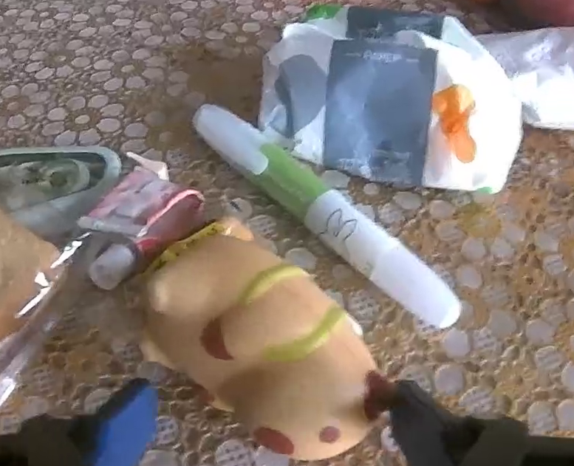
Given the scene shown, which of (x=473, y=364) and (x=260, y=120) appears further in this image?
(x=260, y=120)

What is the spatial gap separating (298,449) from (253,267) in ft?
0.17

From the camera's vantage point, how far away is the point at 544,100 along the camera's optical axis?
0.903ft

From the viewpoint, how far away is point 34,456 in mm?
75

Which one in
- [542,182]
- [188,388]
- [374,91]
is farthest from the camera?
[542,182]

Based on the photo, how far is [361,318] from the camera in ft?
0.65

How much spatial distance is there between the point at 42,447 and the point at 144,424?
0.04 meters

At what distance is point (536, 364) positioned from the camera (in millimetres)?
188

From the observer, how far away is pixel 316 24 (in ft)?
0.79

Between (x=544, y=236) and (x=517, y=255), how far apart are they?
0.02m

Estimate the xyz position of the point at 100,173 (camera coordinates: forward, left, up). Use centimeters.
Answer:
(22.0, 7.8, 2.5)

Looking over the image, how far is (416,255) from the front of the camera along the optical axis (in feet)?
0.71

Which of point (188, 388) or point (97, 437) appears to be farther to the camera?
point (188, 388)

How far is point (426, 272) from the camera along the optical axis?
19.2cm

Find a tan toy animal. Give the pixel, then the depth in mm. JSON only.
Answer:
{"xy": [266, 348], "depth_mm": 144}

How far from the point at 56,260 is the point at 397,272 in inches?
4.67

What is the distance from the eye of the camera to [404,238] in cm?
22.2

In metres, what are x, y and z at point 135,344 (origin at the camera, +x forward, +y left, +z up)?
(0.188, 0.054, -0.039)
